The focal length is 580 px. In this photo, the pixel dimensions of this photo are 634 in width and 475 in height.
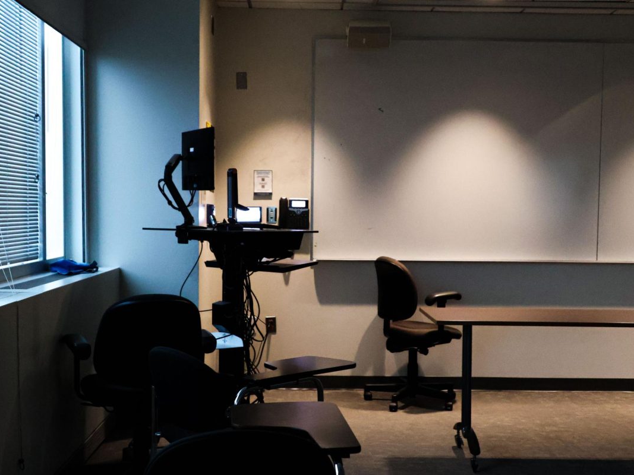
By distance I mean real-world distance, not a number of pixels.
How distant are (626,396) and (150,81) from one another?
4.19 m

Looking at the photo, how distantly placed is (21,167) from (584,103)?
401cm

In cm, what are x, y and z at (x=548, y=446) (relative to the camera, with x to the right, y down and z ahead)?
(138, 125, 344)

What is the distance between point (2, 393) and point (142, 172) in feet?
5.61

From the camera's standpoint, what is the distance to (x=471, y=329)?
3.25 m

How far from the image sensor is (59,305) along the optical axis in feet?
9.17

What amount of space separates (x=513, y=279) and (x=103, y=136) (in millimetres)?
3211

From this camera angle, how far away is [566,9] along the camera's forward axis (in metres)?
4.45

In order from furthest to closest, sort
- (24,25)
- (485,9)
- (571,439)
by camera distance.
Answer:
(485,9) > (571,439) > (24,25)

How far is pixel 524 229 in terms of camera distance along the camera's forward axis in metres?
4.57

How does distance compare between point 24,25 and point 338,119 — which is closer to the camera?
point 24,25

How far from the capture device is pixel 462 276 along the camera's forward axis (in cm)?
459

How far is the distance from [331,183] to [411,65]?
112cm

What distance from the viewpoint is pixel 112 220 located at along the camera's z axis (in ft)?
11.8

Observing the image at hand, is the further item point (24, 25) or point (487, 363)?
point (487, 363)

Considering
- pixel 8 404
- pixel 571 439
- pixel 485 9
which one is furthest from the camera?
pixel 485 9

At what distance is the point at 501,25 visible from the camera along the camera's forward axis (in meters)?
4.56

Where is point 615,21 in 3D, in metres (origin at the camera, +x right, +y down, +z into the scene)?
(2.37, -1.71, 4.58)

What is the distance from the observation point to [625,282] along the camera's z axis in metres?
4.59

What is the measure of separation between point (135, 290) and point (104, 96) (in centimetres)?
122

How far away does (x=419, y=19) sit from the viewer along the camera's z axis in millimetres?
4551

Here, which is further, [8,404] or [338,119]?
[338,119]

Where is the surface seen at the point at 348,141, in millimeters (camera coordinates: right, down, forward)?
(249, -763, 4555)
